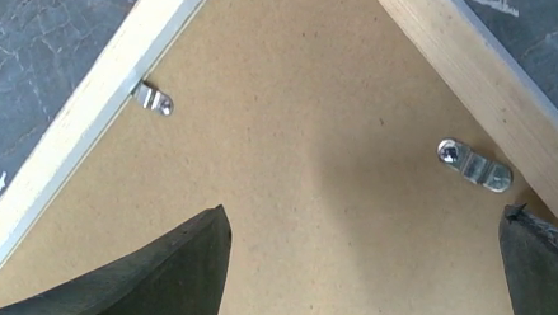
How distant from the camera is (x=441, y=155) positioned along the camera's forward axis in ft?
0.523

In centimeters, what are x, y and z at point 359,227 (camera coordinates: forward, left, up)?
(17.7, -2.6, -2.3)

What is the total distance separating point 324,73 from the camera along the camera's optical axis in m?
0.177

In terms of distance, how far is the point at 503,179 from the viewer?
151 millimetres

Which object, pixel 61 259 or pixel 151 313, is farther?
pixel 61 259

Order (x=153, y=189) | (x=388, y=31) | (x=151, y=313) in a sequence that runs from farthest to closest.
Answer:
(x=153, y=189) → (x=388, y=31) → (x=151, y=313)

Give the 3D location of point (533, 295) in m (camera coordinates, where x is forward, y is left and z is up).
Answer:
(0.113, -0.055, -0.030)

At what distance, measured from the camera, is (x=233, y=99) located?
197 millimetres

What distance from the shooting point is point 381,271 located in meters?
0.175

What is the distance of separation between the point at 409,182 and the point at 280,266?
57 mm

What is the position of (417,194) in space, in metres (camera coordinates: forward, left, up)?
(0.166, -0.043, -0.012)

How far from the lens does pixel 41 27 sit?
26.4cm

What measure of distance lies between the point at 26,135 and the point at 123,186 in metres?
0.077

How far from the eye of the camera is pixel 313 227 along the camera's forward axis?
0.186m

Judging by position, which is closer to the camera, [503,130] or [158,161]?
[503,130]

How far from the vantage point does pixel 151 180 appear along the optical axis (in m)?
0.223

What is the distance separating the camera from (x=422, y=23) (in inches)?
5.84

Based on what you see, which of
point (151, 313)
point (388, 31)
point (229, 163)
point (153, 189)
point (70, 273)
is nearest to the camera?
point (151, 313)

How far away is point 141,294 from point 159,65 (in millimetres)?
131

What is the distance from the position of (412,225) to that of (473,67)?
5.3cm

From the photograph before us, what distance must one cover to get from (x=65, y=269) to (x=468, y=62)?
0.651 ft

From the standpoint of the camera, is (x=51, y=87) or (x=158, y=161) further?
(x=51, y=87)

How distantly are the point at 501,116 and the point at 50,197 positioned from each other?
0.642 feet
